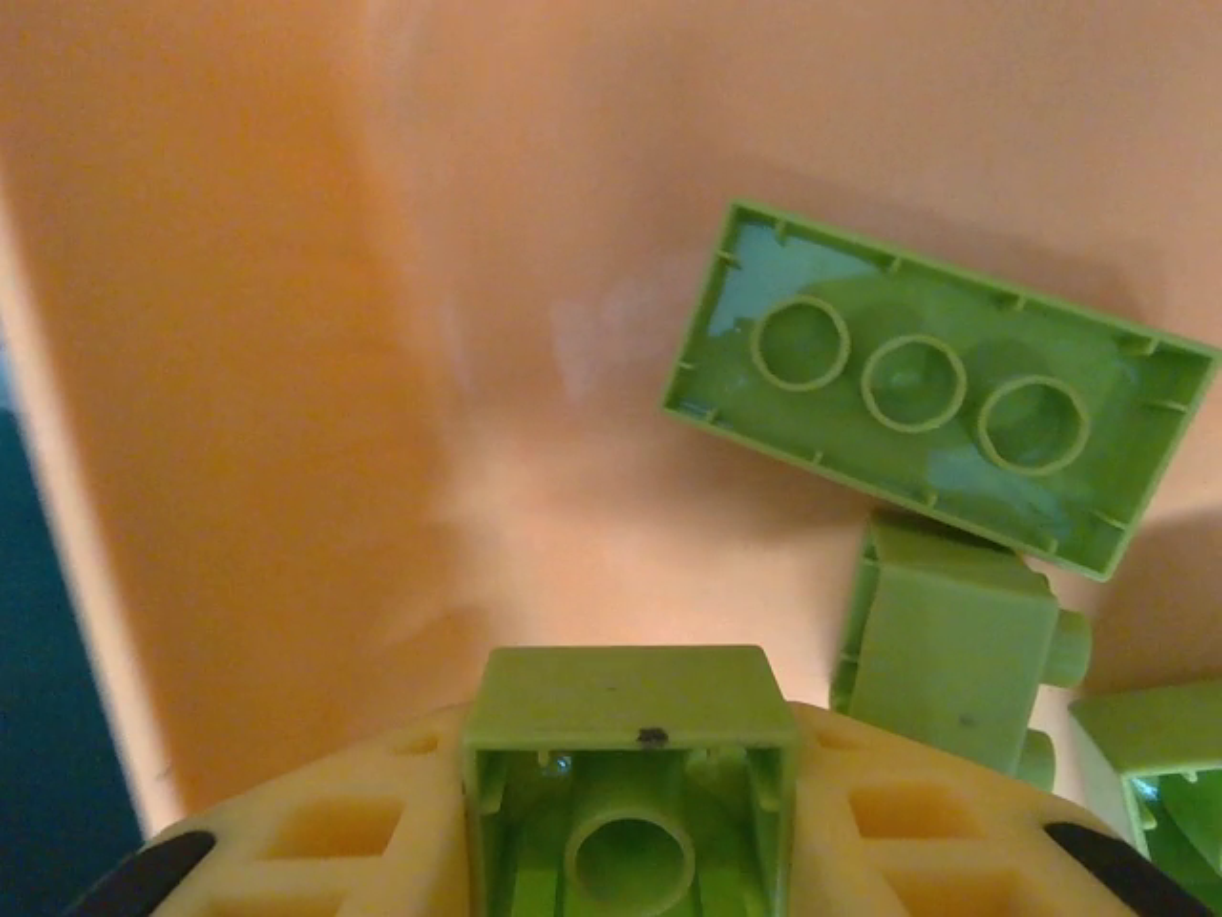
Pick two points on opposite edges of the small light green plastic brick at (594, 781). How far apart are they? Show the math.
Actual span ≈ 3.2 cm
Opposite edges: (464, 781), (795, 781)
Apparent span = 795 − 464 = 331 px
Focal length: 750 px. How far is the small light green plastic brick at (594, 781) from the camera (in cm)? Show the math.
Distance = focal length × actual span ÷ apparent span = 750 × 3.2 ÷ 331 = 7.3 cm
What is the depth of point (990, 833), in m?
0.062
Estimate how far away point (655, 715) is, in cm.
7.4
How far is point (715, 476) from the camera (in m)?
0.120
